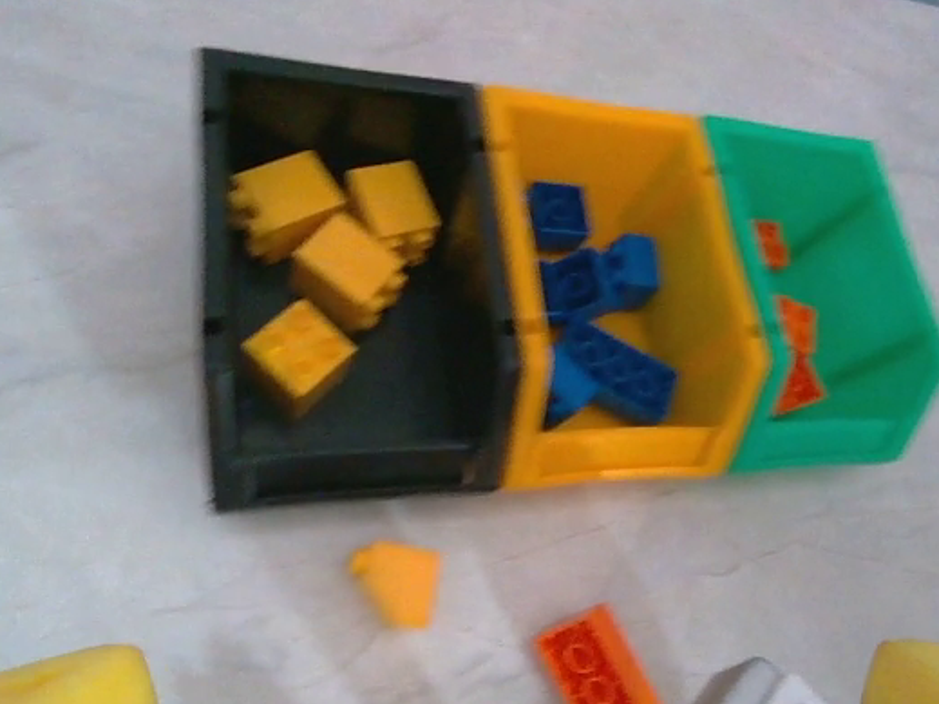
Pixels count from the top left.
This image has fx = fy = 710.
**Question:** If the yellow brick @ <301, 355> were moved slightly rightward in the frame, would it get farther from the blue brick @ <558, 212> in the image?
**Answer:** no

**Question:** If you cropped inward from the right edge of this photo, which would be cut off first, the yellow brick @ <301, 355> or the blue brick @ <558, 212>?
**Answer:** the blue brick

